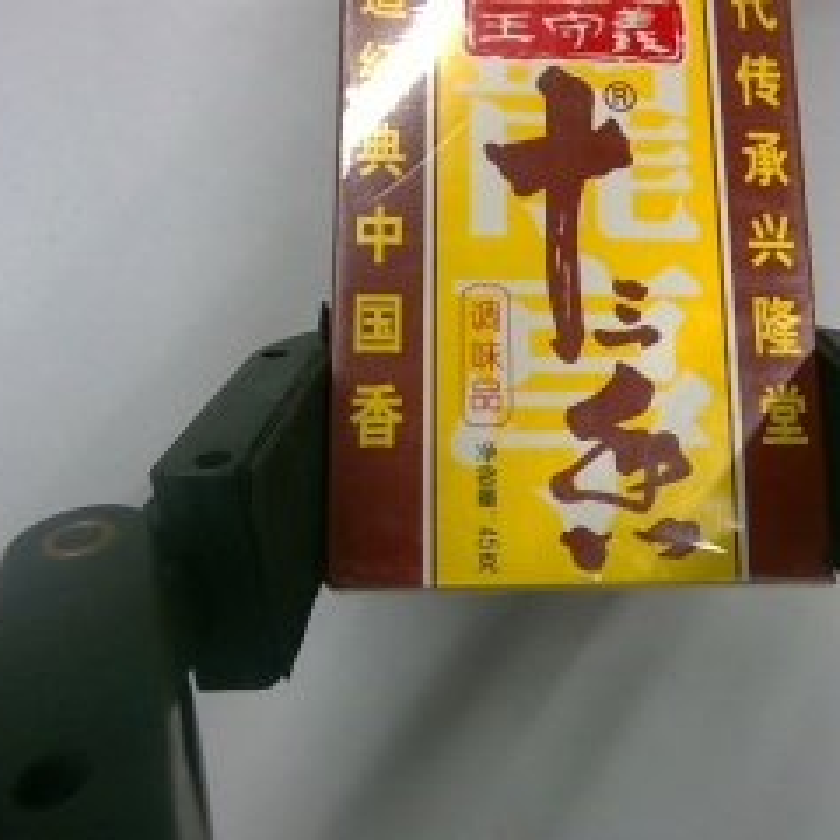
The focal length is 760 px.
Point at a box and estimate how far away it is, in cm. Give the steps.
Pixel: (575, 393)
Endpoints: (334, 294), (810, 294)
Apparent span = 810 − 334 = 476 px
Real span ≈ 5.3 cm
Depth = focal length × real span / apparent span = 760 × 5.3 / 476 = 8.5 cm
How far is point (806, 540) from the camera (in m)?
0.083
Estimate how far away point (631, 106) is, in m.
0.088
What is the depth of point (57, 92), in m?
0.142
